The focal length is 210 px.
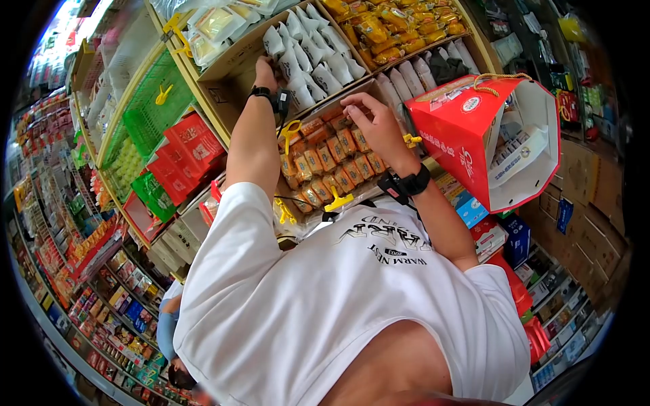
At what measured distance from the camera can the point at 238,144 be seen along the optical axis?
0.300 metres

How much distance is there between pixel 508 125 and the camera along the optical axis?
0.912ft

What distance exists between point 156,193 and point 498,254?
79.47 inches

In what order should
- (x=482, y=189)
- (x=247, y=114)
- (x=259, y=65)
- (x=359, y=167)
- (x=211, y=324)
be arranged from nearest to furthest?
(x=211, y=324), (x=482, y=189), (x=247, y=114), (x=259, y=65), (x=359, y=167)

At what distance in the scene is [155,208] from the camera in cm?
56.9

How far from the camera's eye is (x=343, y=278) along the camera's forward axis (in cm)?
22.5

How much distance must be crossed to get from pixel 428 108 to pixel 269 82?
382mm

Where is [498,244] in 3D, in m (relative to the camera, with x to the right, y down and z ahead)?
(1.199, 0.366, 0.996)

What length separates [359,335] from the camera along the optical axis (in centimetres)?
15.4

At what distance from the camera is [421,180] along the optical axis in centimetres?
31.5

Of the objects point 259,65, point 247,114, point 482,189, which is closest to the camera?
point 482,189

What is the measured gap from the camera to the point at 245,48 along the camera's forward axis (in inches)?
18.19

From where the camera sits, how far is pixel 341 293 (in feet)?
0.664

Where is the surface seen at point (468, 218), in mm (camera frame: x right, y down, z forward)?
(930, 176, 1074)

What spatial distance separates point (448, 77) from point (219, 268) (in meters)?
0.705

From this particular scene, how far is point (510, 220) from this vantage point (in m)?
1.012

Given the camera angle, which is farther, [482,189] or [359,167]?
[359,167]

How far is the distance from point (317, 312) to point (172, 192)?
64.0 cm

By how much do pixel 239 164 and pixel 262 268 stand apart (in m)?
0.154

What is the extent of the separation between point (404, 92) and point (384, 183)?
348 millimetres

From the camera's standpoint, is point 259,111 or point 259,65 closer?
point 259,111

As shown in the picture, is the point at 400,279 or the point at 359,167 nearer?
the point at 400,279

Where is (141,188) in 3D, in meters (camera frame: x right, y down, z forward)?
(-0.655, -0.008, 0.548)
